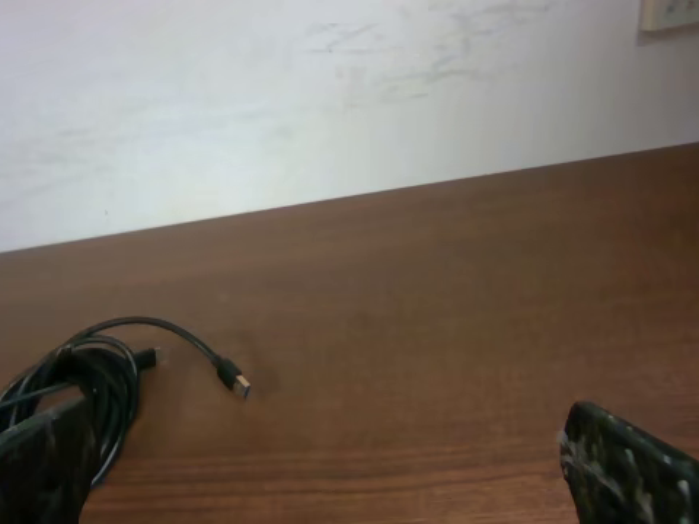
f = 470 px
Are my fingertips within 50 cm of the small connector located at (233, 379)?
yes
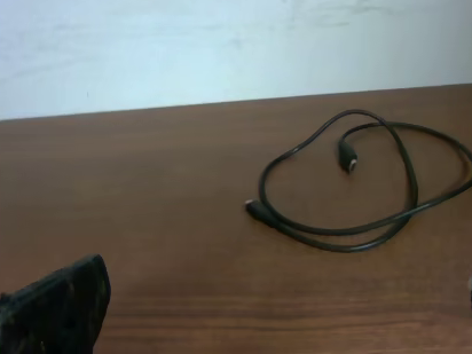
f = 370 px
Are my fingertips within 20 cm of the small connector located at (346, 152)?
no
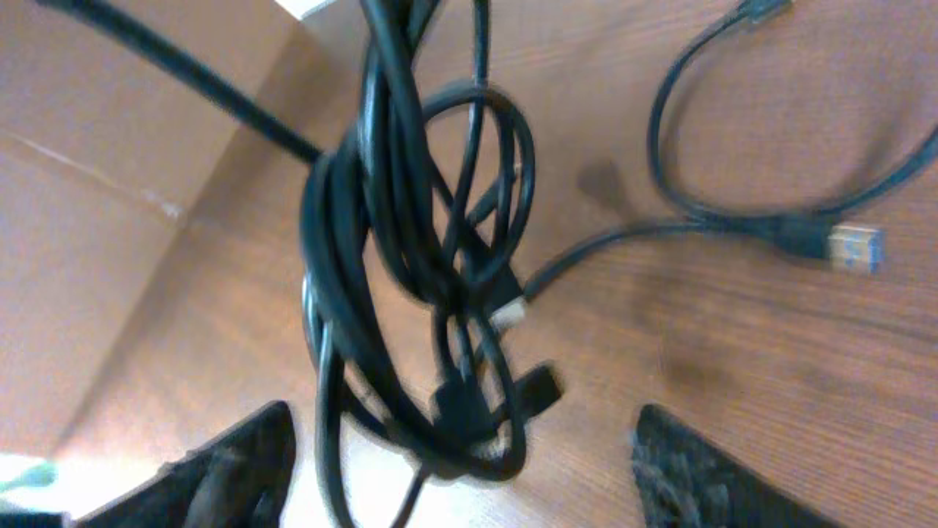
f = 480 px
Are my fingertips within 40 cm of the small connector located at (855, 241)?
yes
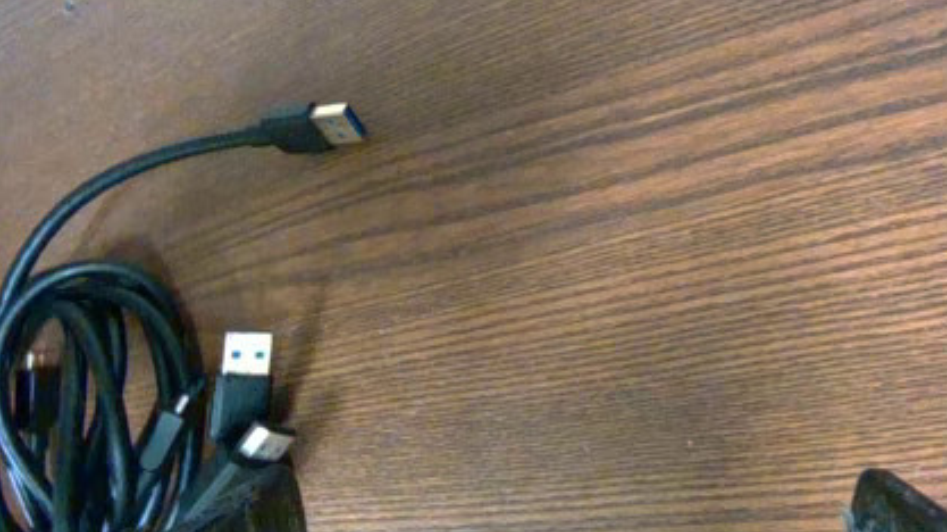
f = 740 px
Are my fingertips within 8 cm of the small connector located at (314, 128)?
no
